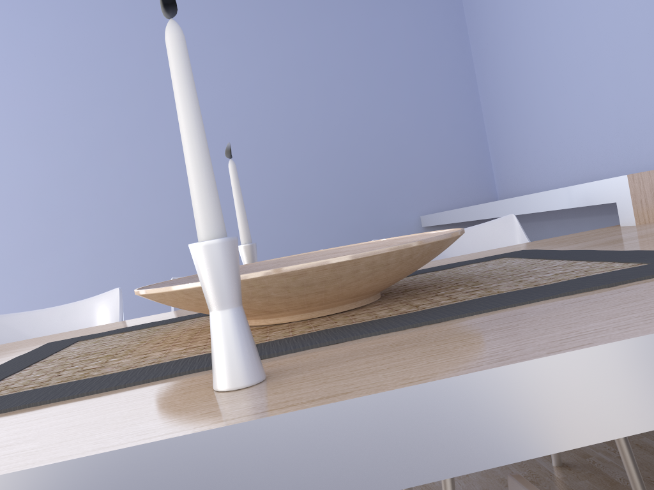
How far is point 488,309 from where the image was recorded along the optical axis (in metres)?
0.59

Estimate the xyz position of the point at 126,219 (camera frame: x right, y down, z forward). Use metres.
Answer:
(-1.06, -0.14, 2.99)

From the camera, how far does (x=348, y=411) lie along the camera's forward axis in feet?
1.23

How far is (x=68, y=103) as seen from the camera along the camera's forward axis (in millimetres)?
2959

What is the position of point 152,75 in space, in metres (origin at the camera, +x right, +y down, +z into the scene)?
(-0.93, -0.90, 3.00)

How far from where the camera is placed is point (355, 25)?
3117 millimetres

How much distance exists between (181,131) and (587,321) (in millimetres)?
372

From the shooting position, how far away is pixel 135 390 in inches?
20.8

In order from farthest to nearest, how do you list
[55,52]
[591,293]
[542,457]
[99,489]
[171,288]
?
[55,52] → [542,457] → [171,288] → [591,293] → [99,489]

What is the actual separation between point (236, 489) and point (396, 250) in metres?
0.35

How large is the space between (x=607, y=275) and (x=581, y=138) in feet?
6.00

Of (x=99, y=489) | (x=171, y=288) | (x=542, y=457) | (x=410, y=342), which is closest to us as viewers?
(x=99, y=489)

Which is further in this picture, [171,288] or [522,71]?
[522,71]

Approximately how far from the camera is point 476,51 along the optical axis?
3.13m

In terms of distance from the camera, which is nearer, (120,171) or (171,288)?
(171,288)

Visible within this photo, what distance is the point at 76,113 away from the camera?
2.96m

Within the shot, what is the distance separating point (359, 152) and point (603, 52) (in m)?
1.36

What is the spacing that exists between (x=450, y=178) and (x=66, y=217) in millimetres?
2077

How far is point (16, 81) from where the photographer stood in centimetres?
293

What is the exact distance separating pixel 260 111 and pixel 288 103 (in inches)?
6.4

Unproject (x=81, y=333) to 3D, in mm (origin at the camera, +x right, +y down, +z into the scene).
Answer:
(-525, 189, 1211)

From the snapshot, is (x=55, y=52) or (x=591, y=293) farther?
(x=55, y=52)

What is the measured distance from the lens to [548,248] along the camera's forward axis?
46.1 inches
